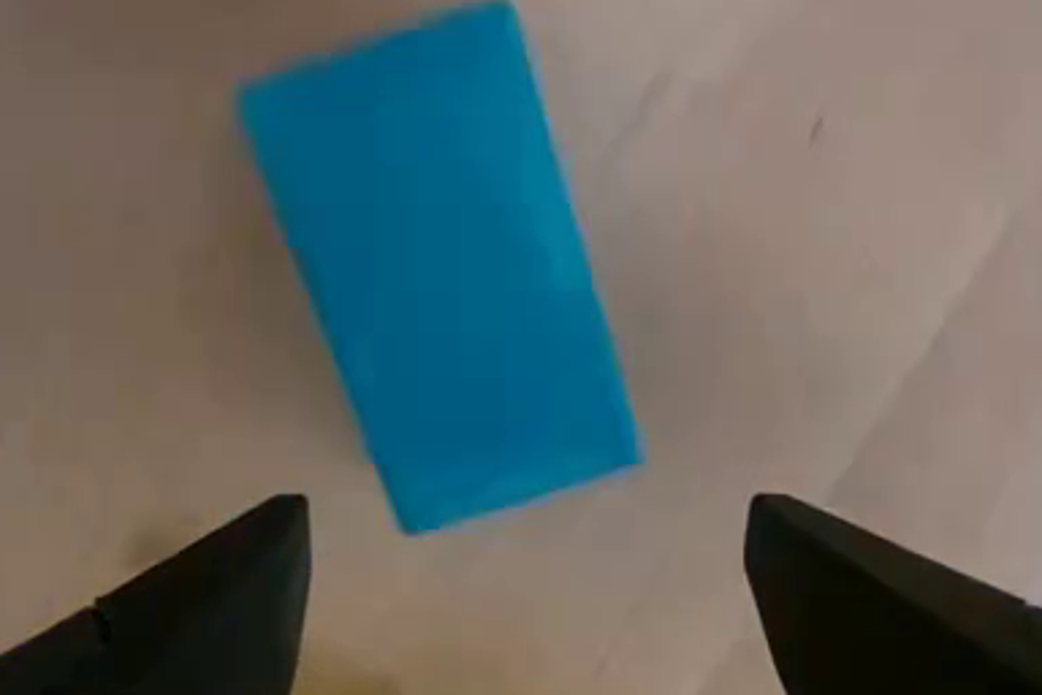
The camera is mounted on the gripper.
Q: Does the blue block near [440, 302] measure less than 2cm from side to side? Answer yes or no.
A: no
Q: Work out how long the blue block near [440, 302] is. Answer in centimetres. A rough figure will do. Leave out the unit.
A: 6
